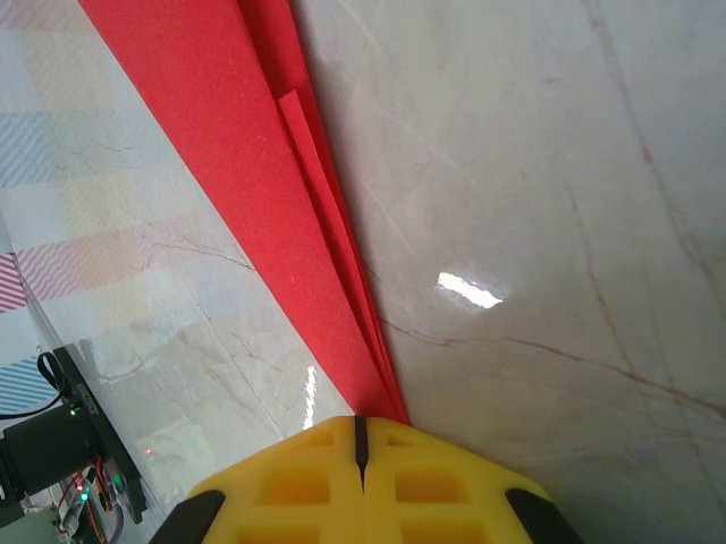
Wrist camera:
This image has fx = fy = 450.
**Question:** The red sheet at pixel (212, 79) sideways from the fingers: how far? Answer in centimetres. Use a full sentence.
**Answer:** To be in line with the red sheet at pixel (212, 79), the fingertips should slide 3.1 centimetres to the left.

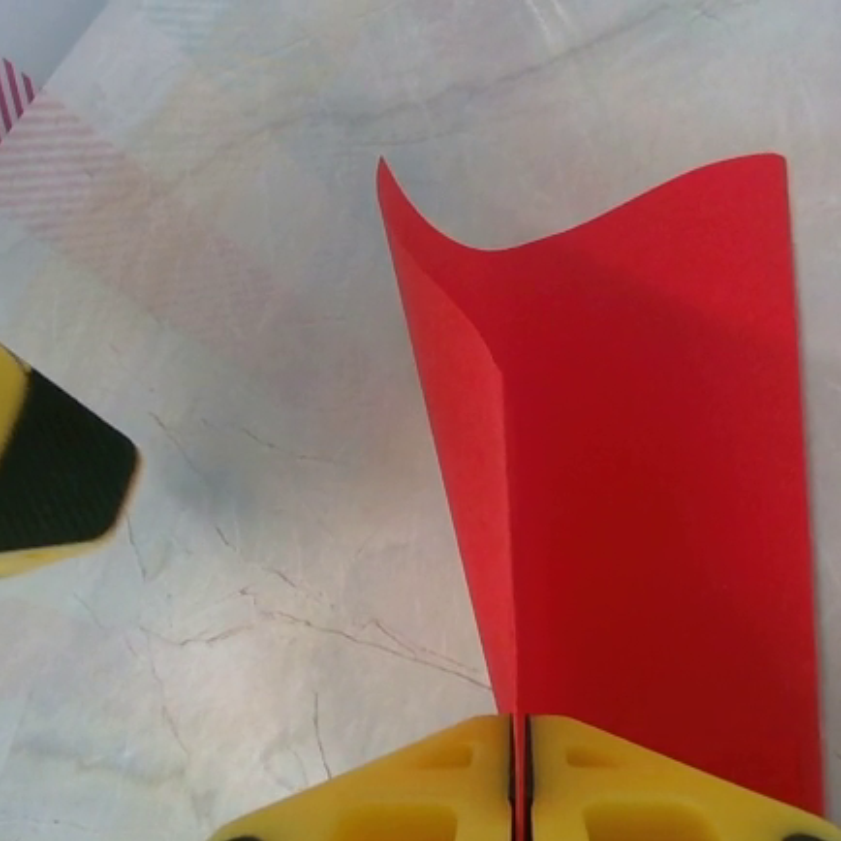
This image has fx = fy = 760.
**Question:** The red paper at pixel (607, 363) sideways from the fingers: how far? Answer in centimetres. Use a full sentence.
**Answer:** To be in line with the red paper at pixel (607, 363), the fingertips should slide 1.5 centimetres to the right.

